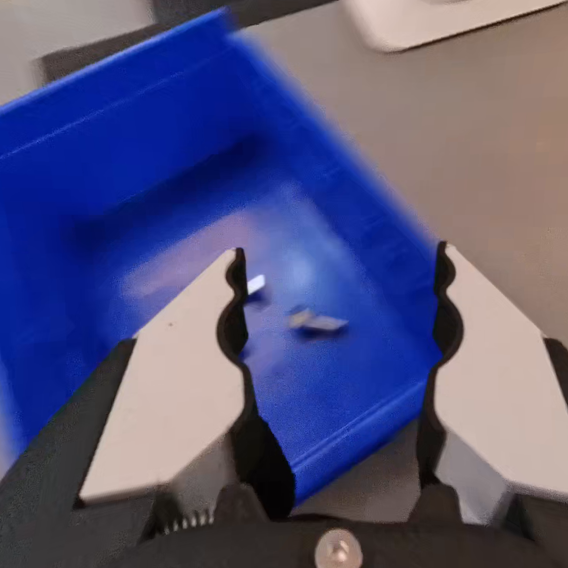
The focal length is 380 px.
Prompt: Do you think the blue bin seen at x=47, y=206 or the spot at pixel x=146, y=527 is closer to the camera?
A. the blue bin seen at x=47, y=206 B. the spot at pixel x=146, y=527
Response: B

Prompt: Distance to the spot at pixel x=159, y=0 exceeds distance to the spot at pixel x=89, y=339 by how much?
A. 12 centimetres B. 18 centimetres C. 9 centimetres D. 6 centimetres
Response: B

Prompt: dist the spot at pixel x=320, y=306 to the blue bin seen at x=47, y=206?
A. 12 centimetres B. 23 centimetres C. 46 centimetres
Response: B

Prompt: The spot at pixel x=457, y=375 vs the spot at pixel x=320, y=306, which is nearer the lens?
A. the spot at pixel x=320, y=306 B. the spot at pixel x=457, y=375
Response: B

Prompt: How far is the spot at pixel x=457, y=375 from the spot at pixel x=302, y=42?
A. 78 centimetres B. 43 centimetres
Response: B

Prompt: If you measured from the camera, would the spot at pixel x=302, y=42 or the spot at pixel x=514, y=317 be closer?
A. the spot at pixel x=514, y=317 B. the spot at pixel x=302, y=42
Response: A

Prompt: How far is the spot at pixel x=89, y=339 to the spot at pixel x=159, y=0?
A. 18 centimetres B. 27 centimetres C. 12 centimetres D. 41 centimetres
Response: D

Prompt: How far are the spot at pixel x=146, y=527 and the spot at pixel x=514, y=317 from each other?
A. 15 centimetres B. 9 centimetres C. 5 centimetres
Response: B

